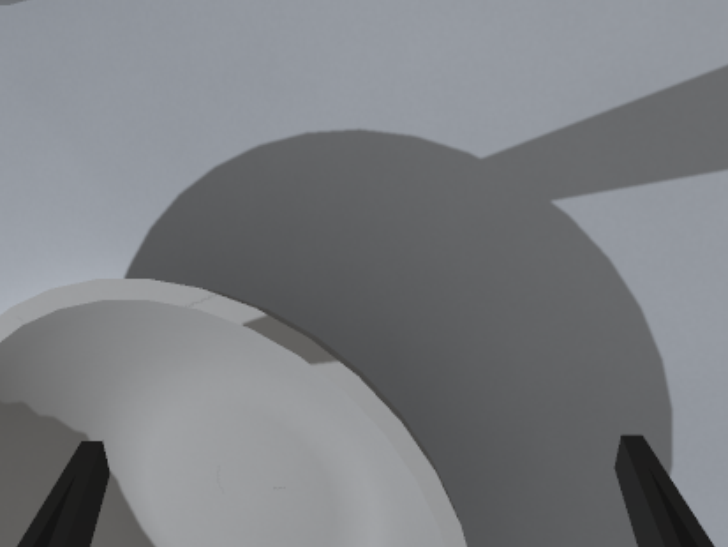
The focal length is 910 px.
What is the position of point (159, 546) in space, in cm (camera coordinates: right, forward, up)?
(-3.6, 16.0, -4.8)

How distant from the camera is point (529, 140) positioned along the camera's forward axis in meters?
0.12

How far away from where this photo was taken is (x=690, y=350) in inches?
4.93

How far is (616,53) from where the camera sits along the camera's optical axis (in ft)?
0.39

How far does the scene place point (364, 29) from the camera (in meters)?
0.13

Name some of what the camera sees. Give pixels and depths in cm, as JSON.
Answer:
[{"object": "bowl", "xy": [208, 516], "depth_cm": 15.5}]

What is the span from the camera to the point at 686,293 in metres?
0.12

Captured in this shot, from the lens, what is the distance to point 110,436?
155 mm

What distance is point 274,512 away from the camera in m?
0.15

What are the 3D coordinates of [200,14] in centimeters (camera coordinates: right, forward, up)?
(-2.4, 13.3, 3.7)

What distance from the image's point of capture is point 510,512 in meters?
0.14
